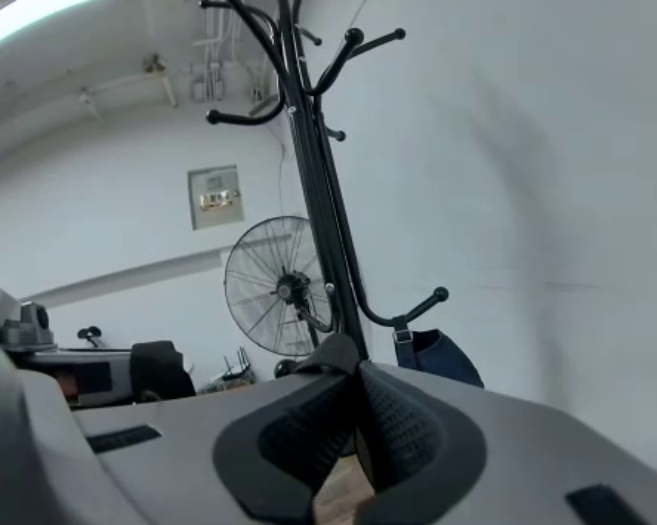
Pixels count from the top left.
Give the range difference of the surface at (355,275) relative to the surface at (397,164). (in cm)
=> -45.1 centimeters
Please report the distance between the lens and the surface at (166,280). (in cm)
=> 195.4 centimeters
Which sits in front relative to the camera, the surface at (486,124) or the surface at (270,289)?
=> the surface at (486,124)
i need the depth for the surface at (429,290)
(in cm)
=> 71.6 centimeters
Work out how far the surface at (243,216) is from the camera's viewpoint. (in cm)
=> 219.7 centimeters
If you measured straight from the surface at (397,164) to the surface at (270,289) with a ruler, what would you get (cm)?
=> 102.7 centimeters
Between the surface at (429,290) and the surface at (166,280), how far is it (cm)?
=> 227.0 centimeters
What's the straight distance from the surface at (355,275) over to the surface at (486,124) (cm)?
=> 49.4 centimeters
